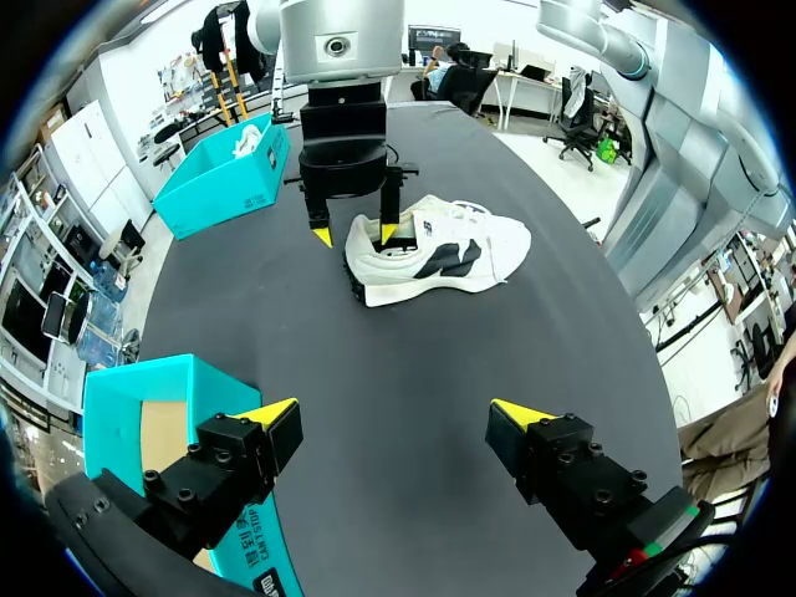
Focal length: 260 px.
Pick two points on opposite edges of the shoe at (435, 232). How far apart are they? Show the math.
True size ≈ 12.8 cm
Endpoints: (430, 195), (443, 286)
Size in the image = √((443 − 430)² + (286 − 195)²) = 92 px
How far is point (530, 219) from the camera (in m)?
0.46
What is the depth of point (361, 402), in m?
0.30
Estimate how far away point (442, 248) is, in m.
0.32
